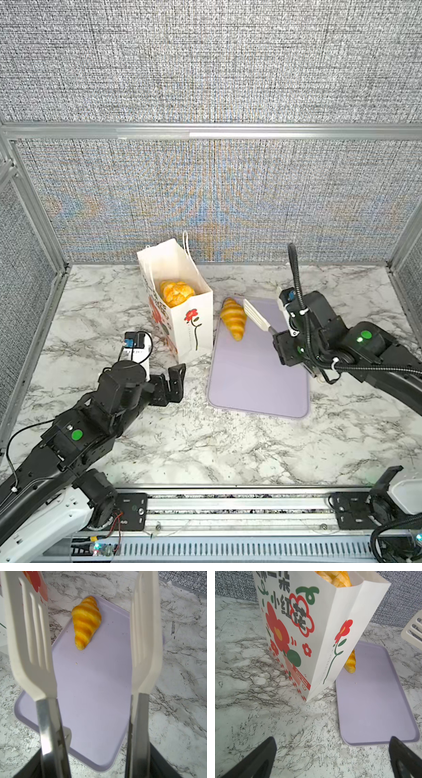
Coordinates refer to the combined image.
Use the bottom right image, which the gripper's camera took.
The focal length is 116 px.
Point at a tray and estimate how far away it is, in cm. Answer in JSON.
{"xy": [375, 705], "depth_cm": 37.8}
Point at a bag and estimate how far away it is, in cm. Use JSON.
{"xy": [300, 646], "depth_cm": 19.8}
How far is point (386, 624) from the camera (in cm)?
68.8
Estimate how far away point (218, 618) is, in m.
0.367
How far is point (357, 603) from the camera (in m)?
0.154
